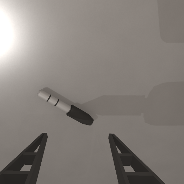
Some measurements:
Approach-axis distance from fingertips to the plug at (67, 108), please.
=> 0.026 m
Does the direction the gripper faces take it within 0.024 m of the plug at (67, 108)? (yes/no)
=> yes
